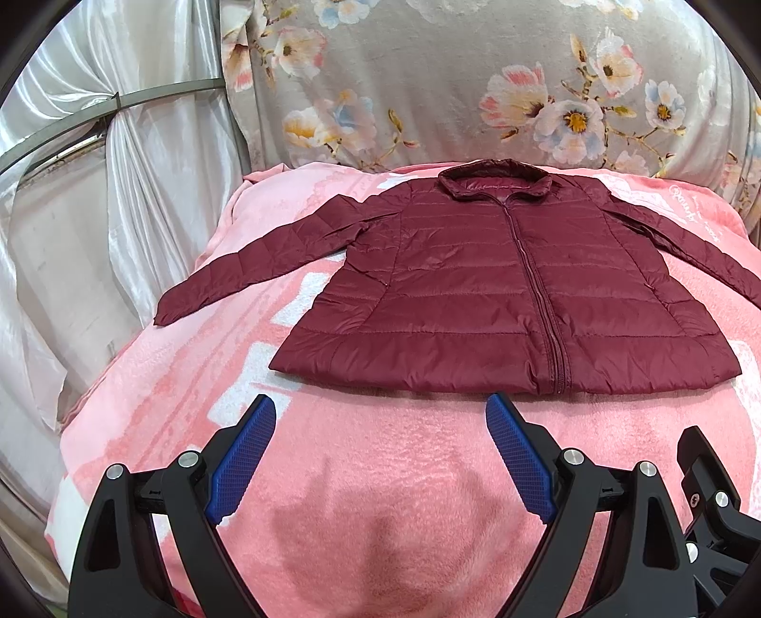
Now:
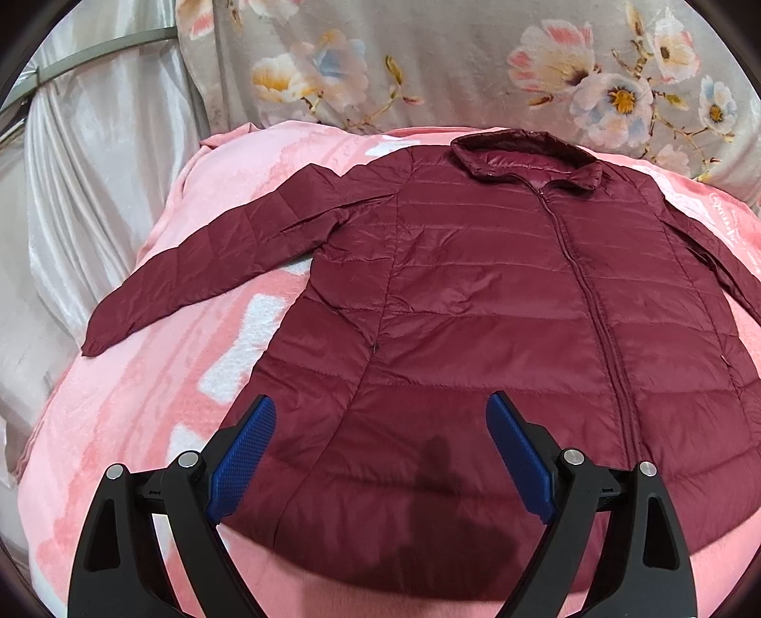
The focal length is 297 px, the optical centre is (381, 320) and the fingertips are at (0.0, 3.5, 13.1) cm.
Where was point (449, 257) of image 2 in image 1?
[433, 243]
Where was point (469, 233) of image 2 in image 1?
[448, 230]
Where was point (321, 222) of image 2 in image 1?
[350, 229]
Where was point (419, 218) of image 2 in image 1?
[415, 225]
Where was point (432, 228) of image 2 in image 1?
[423, 229]
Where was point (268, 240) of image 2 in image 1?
[313, 243]
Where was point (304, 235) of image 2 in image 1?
[340, 238]
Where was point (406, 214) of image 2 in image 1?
[407, 223]
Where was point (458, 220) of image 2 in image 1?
[441, 224]
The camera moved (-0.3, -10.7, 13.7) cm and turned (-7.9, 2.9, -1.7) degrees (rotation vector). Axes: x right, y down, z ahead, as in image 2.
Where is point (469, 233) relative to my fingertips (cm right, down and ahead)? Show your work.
Match in image 1: (448, 230)
Lens distortion: small
With the camera's turn undone = (448, 230) rotated by (7.9, -2.9, 1.7) degrees = (439, 186)
Shift in y = 186 - 233 = -47 px
Pixels from centre = 186 - 320 = -134 px
Depth = (focal length * move down - pixels from centre * move ahead) / shift = (297 * (-10.7) - (-134) * 13.7) / (-47) = (-3177.9 - (-1835.8)) / (-47) = -1342.1 / (-47) = 28.6 cm
Right of the camera: about 8.9 cm
Down from the camera: about -9.0 cm
Offset = (right, down, depth) - fingertips = (8.9, -9.0, 28.6) - (0.0, 3.5, 13.1) = (8.9, -12.5, 15.5) cm
If I closed now, would that point be between the fingertips? no
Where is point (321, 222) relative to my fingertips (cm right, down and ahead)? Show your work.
Match in image 1: (350, 229)
Lens distortion: small
With the camera's turn undone = (350, 229) rotated by (7.9, -2.9, 1.7) degrees = (336, 180)
Shift in y = 180 - 222 = -42 px
Pixels from centre = 180 - 320 = -140 px
Depth = (focal length * move down - pixels from centre * move ahead) / shift = (297 * (-10.7) - (-140) * 13.7) / (-42) = (-3177.9 - (-1918)) / (-42) = -1259.9 / (-42) = 30.0 cm
Right of the camera: about -6.5 cm
Down from the camera: about -10.5 cm
Offset = (right, down, depth) - fingertips = (-6.5, -10.5, 30.0) - (0.0, 3.5, 13.1) = (-6.5, -14.0, 16.9) cm
If I closed now, would that point be between the fingertips? no
